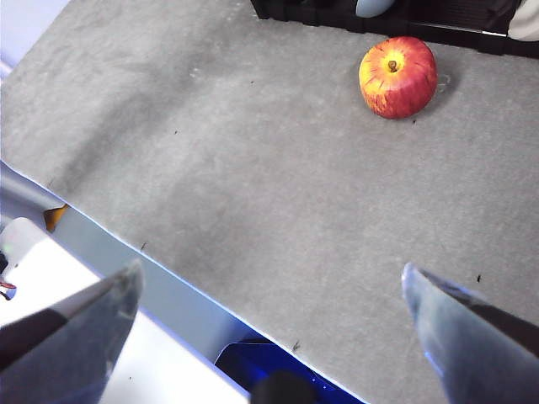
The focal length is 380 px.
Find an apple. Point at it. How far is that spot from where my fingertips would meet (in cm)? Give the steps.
Where the fingertips would meet: at (275, 274), depth ≈ 13.4 cm
Apple: at (397, 69), depth ≈ 34.5 cm
Forward = object depth - fingertip depth = 34.5 - 13.4 = 21.1 cm
Right of the fingertips ≈ 11.0 cm
Down from the fingertips ≈ -14.5 cm
Total distance = √(forward² + right² + down²) = √(21.1² + 11.0² + (-14.5)²) = 27.9 cm
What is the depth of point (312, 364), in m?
0.33
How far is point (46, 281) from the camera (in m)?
0.48
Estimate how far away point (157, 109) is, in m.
0.54
